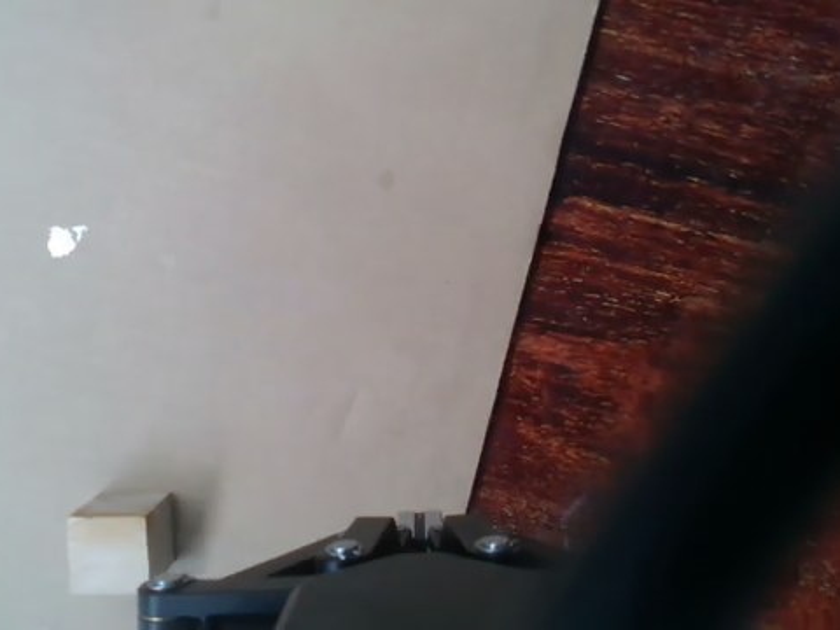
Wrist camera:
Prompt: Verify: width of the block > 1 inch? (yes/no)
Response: Yes

